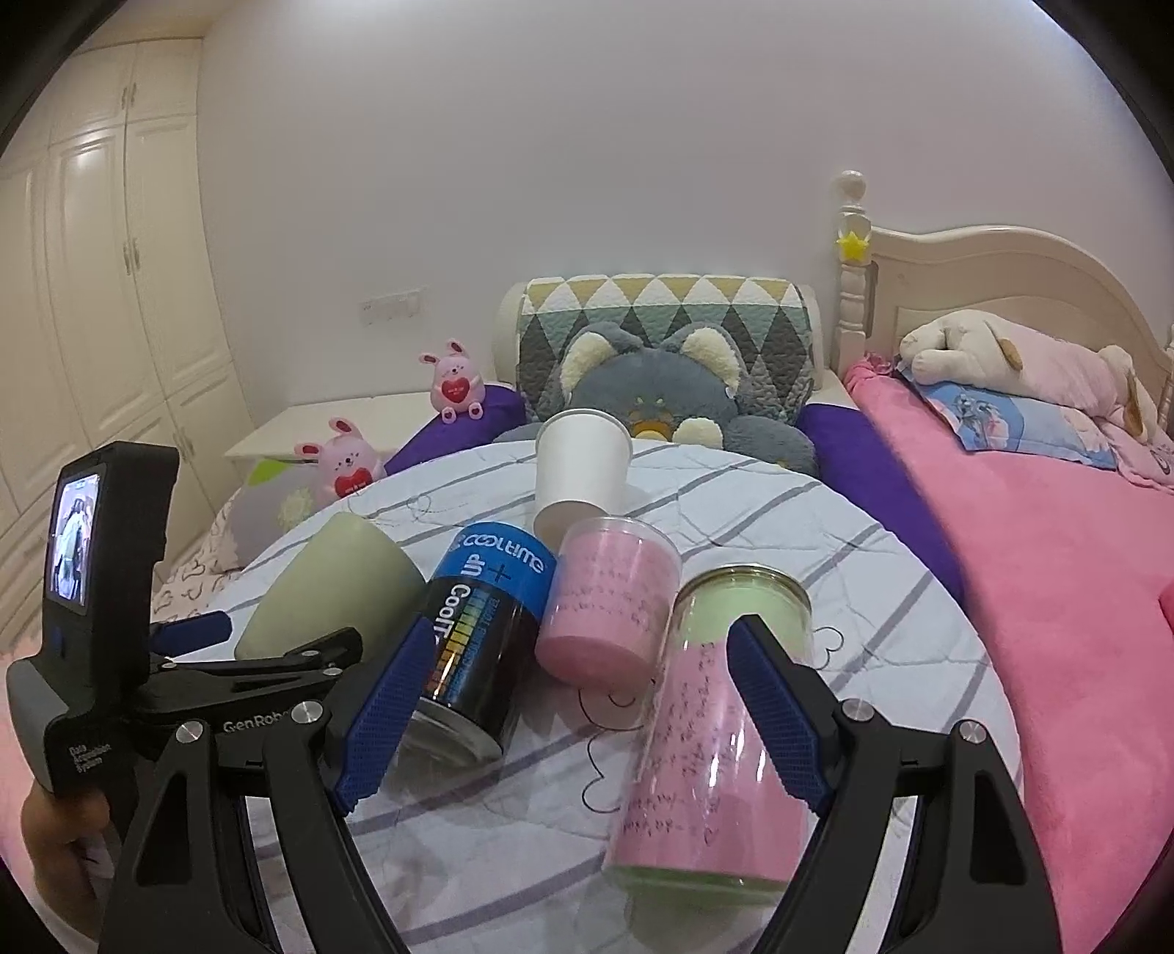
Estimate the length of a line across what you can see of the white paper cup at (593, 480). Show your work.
Real span ≈ 5.7 cm
Edge pixels: (536, 479), (625, 481)
Span in pixels = √((625 − 536)² + (481 − 479)²) = 89 px
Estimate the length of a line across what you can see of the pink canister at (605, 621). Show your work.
Real span ≈ 8.2 cm
Edge pixels: (589, 689), (631, 518)
Span in pixels = √((631 − 589)² + (689 − 518)²) = 176 px
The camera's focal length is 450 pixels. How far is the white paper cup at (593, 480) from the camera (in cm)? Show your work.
Depth = focal length × real span ÷ span in pixels = 450 × 5.7 ÷ 89 = 28.8 cm
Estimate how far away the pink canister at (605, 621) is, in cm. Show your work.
Depth = focal length × real span ÷ span in pixels = 450 × 8.2 ÷ 176 = 21.0 cm
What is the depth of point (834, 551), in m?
0.264
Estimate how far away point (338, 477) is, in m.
0.559
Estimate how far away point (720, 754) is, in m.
0.114
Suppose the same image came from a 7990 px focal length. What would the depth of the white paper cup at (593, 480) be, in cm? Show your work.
Depth = focal length × real span ÷ span in pixels = 7990 × 5.7 ÷ 89 = 511.7 cm
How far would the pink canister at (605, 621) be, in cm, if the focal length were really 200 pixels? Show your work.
Depth = focal length × real span ÷ span in pixels = 200 × 8.2 ÷ 176 = 9.3 cm
